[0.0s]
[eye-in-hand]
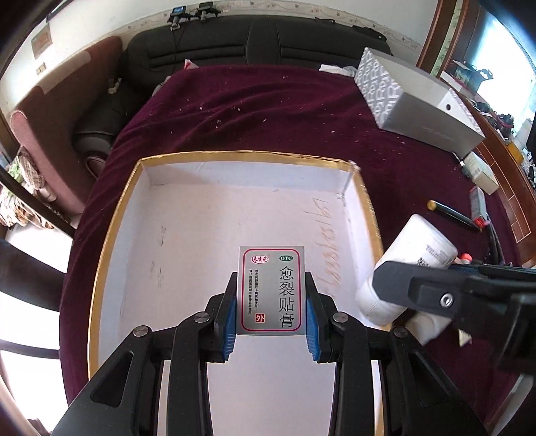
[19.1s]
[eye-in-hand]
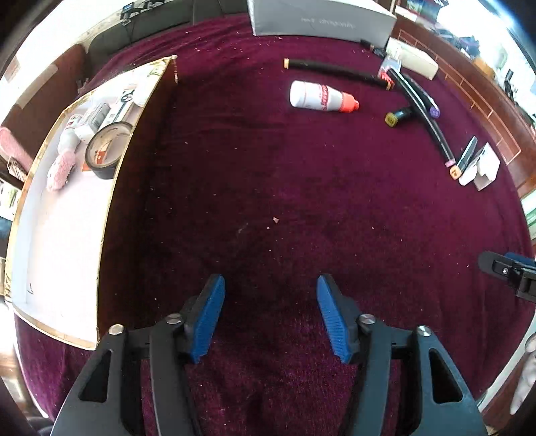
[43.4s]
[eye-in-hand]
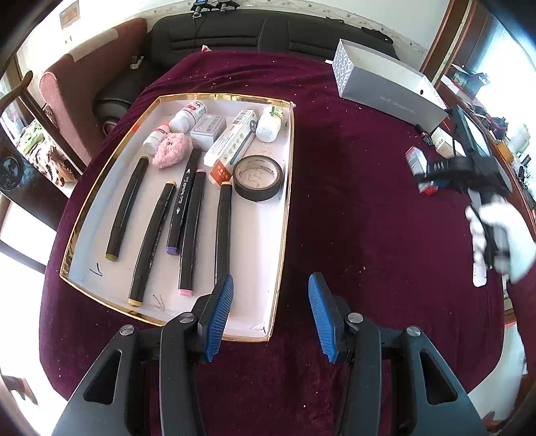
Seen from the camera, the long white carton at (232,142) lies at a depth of 24.0 centimetres.
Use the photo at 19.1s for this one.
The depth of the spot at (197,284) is 12.4 centimetres.
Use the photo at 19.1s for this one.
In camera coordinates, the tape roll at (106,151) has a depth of 14.9 centimetres.
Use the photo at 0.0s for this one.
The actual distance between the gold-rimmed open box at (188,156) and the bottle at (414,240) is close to 19.3 centimetres.
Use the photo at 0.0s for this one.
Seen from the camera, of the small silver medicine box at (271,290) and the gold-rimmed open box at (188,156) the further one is the gold-rimmed open box.
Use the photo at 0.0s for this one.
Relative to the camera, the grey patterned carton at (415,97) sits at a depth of 21.3 centimetres.
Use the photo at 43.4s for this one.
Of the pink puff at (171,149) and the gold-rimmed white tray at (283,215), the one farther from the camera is the pink puff.
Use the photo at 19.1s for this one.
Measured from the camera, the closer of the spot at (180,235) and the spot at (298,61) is the spot at (180,235).
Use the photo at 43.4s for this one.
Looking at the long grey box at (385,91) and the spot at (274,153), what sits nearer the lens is the spot at (274,153).
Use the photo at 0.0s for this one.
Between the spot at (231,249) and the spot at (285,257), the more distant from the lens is the spot at (231,249).
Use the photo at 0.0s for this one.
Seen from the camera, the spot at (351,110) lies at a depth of 31.2 centimetres.
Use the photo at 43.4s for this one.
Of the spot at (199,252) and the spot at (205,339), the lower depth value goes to the spot at (205,339).
